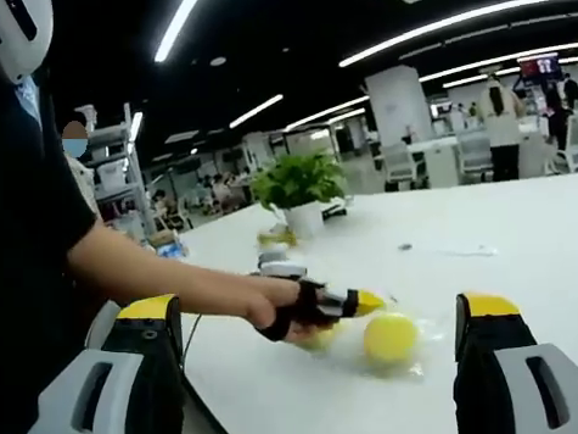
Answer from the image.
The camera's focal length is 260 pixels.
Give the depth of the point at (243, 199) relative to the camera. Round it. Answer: 5.35 m
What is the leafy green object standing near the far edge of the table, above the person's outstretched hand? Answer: A potted plant
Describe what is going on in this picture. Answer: A person in a dark short-sleeved top reaches across a white table with a device strapped to the hand, close to round yellow items. A leafy potted plant stands further back on the table. Behind it is a large office with a dark ceiling, long strip lights, chairs and several people.
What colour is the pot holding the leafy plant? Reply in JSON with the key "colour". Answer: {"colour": "white"}
